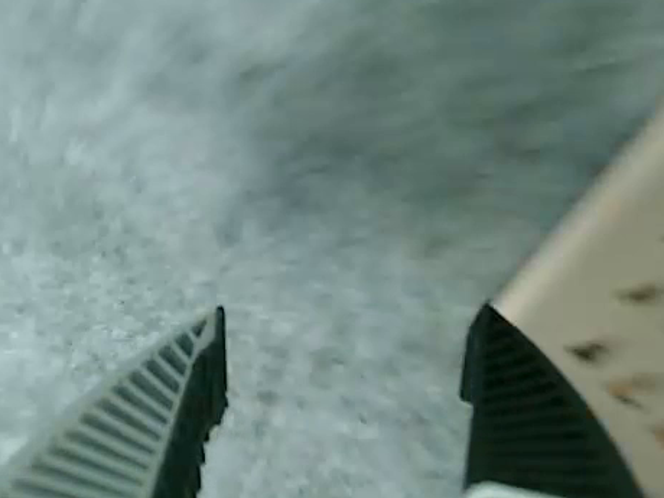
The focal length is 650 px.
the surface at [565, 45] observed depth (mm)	134
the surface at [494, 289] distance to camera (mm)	162
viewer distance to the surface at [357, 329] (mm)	167
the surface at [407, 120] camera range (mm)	142
